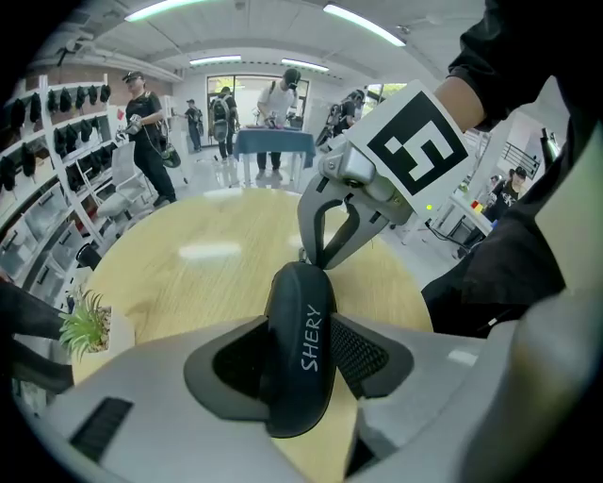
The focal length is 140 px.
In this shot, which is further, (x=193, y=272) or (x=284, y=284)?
(x=193, y=272)

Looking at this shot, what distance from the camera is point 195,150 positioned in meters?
3.708

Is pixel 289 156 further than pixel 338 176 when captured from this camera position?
Yes

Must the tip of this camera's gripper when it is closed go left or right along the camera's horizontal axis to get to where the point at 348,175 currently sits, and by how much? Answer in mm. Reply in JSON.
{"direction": "right", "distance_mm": 29}

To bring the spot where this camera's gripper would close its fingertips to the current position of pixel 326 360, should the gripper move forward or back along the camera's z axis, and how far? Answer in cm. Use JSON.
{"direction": "back", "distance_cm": 2.3}

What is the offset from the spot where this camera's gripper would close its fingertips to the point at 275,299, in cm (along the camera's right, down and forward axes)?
(-2.8, -0.8, 0.2)

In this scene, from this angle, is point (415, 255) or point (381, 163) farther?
point (415, 255)

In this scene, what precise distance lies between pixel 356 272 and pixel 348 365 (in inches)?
6.29

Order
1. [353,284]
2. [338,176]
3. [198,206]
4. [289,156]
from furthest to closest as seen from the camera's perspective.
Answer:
1. [289,156]
2. [198,206]
3. [353,284]
4. [338,176]

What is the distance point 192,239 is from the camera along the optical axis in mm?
211

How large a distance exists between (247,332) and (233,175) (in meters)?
2.772

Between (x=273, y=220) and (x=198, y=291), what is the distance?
0.180m

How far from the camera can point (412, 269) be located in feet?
4.161

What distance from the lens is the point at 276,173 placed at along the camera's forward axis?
7.906 feet

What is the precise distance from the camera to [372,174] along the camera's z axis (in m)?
0.093

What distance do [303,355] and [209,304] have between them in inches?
5.10

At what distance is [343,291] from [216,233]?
0.228 metres

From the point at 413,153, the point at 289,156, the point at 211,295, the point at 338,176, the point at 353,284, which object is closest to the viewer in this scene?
the point at 413,153

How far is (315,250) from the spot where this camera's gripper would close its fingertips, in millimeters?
79

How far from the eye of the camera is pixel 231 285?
0.172 metres

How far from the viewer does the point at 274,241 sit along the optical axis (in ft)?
0.773

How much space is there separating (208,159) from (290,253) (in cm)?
413.9

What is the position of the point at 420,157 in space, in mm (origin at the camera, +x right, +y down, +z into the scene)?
(81, -59, 70)

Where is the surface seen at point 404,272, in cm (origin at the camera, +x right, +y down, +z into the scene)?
(19.3, 5.1, 22.7)

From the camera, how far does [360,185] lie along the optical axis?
11.2 centimetres

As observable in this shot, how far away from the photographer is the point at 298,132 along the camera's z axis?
136.6 centimetres

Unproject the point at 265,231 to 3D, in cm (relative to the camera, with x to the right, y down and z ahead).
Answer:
(-6.3, -2.3, 25.0)
